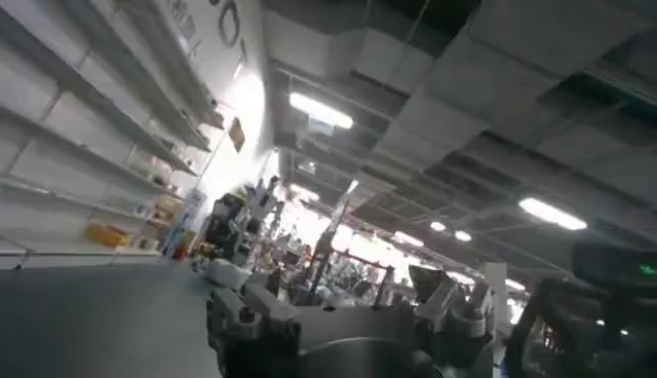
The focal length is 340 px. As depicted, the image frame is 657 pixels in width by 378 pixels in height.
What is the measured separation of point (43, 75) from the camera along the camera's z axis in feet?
6.278

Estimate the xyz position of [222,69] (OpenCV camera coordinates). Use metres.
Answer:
(-1.398, -1.596, 4.286)

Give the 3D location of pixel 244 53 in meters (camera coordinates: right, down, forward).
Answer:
(-1.258, -2.027, 4.851)

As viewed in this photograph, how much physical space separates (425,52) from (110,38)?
146.57 inches

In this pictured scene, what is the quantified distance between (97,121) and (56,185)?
21.01 inches

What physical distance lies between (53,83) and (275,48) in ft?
13.725

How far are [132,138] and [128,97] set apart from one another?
423 millimetres

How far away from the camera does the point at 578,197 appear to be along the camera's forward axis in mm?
5261

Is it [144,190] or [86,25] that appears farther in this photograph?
[144,190]

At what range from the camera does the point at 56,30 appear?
71.62 inches

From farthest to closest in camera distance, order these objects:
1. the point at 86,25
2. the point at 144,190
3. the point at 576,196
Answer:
1. the point at 576,196
2. the point at 144,190
3. the point at 86,25

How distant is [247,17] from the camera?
4409mm

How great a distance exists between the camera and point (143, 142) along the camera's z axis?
10.130ft

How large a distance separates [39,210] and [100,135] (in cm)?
66.6

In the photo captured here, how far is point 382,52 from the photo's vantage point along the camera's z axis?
16.137 ft

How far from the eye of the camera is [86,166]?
2.634 metres

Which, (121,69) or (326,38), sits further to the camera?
(326,38)

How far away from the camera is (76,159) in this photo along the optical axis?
2.492 meters

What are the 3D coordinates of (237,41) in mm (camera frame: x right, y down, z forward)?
(-1240, -2006, 4412)

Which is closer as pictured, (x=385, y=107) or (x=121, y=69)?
(x=121, y=69)

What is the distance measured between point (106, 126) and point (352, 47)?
3.613 m

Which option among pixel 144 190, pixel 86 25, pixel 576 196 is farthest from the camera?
pixel 576 196

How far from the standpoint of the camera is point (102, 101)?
2181mm
